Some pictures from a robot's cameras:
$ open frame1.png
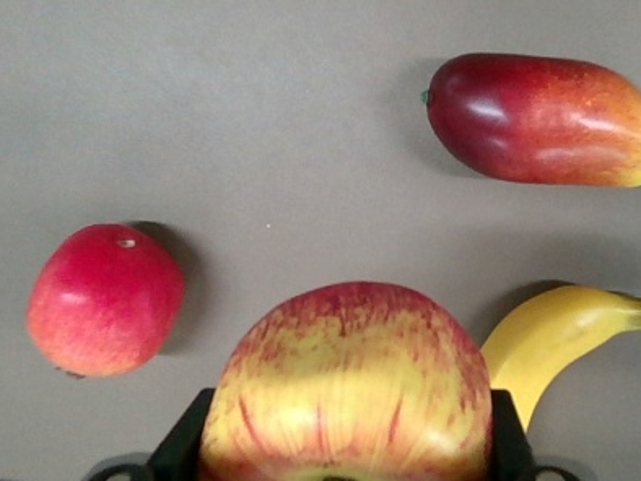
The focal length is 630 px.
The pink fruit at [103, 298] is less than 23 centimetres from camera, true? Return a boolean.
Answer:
false
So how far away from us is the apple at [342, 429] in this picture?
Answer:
~12.1 centimetres
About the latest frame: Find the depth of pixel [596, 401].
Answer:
~36.1 centimetres
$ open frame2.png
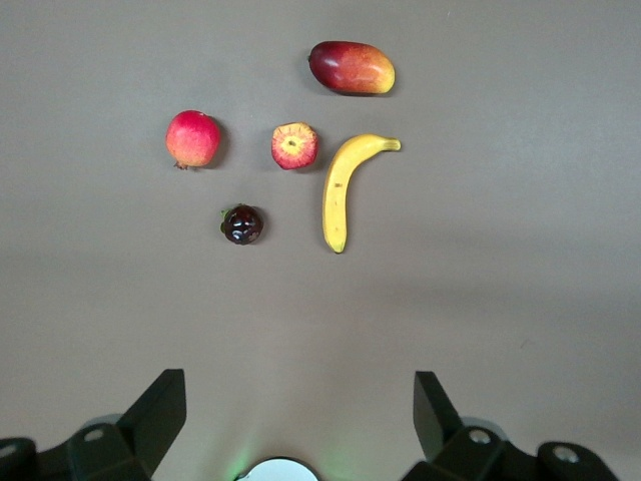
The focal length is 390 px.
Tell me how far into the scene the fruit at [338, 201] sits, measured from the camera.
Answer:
~57.5 centimetres
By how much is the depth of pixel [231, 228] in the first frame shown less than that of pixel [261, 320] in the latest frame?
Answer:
28.1 centimetres
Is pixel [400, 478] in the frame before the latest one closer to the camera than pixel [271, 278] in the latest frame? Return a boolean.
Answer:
true
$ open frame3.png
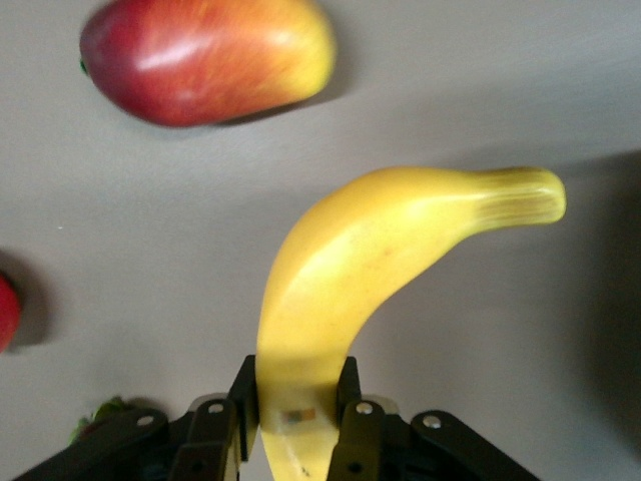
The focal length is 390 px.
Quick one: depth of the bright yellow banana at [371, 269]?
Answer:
~12.0 centimetres
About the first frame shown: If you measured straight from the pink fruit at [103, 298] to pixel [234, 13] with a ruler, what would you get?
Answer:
~16.8 centimetres
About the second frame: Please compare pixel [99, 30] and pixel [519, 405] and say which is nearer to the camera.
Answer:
pixel [99, 30]
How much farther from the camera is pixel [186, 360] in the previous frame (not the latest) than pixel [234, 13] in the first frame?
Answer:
32.6 centimetres
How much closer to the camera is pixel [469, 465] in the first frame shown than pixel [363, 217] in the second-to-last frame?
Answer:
49.3 centimetres
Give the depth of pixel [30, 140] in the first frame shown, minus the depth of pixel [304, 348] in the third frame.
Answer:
25.8 centimetres
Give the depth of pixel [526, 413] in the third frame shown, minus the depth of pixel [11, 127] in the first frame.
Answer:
-13.4 centimetres
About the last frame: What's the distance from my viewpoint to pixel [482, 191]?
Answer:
~11.5 centimetres
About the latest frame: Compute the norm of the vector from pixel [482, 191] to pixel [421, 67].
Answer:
~11.9 centimetres
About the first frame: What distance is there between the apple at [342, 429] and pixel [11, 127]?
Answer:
~34.0 centimetres
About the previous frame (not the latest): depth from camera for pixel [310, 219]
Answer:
~62.1 centimetres
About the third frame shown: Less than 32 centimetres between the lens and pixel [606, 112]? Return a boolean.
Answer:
true
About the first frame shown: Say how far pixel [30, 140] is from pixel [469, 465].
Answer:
~34.5 centimetres
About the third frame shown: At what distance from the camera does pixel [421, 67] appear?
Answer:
~20.4 centimetres
